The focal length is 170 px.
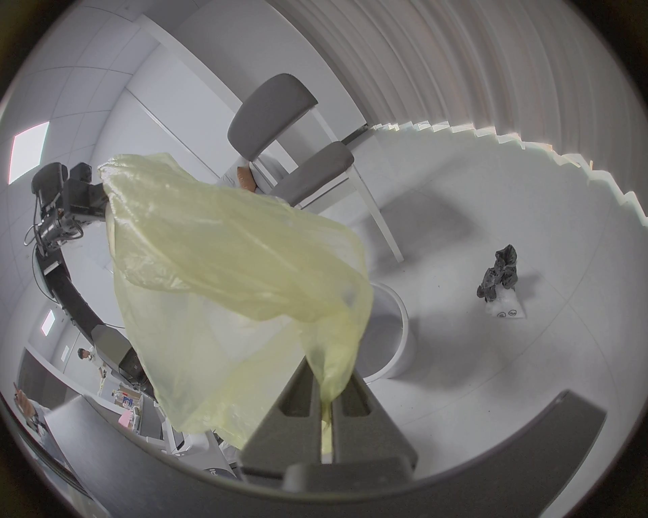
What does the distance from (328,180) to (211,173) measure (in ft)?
7.83

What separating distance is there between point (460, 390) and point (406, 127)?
6.771 feet

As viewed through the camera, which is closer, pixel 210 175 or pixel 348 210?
pixel 348 210

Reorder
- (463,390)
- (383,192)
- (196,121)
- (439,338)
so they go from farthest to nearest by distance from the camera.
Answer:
1. (196,121)
2. (383,192)
3. (439,338)
4. (463,390)

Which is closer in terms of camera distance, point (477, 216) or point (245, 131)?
point (477, 216)

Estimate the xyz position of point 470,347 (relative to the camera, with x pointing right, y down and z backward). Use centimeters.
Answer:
(38.7, 23.2, -34.7)

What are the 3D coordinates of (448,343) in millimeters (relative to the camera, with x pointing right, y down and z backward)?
(345, 231, -391)

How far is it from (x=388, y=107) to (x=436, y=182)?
130.5 centimetres

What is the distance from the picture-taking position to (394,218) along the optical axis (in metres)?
0.80

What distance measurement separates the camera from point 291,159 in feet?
4.94

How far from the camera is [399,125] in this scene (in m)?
1.46

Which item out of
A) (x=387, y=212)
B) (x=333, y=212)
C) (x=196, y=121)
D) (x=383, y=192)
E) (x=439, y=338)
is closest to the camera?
(x=439, y=338)

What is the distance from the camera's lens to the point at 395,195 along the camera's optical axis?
0.90m

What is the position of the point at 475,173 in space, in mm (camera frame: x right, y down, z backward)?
(739, -421, -630)

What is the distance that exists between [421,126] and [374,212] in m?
1.50

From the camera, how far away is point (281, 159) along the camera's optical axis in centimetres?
148.9

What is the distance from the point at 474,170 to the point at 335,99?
6.631 ft

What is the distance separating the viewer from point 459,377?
0.32 meters

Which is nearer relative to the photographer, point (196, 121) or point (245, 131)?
point (245, 131)

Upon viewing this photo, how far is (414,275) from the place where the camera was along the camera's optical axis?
58.2cm

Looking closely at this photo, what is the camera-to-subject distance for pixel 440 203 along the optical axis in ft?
2.23

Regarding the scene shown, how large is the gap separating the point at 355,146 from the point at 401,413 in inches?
94.16

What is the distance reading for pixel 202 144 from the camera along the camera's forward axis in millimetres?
1702
